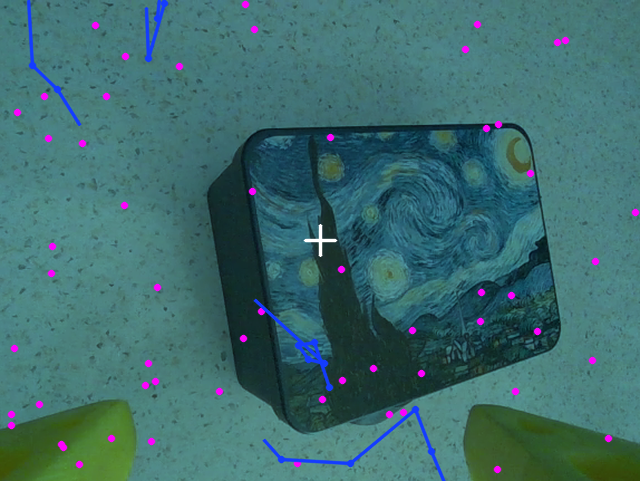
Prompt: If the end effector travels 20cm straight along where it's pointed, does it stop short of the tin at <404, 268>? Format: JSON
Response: {"estimate": false}

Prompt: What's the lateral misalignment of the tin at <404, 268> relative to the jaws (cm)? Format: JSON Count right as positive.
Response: {"right_cm": 4.8}

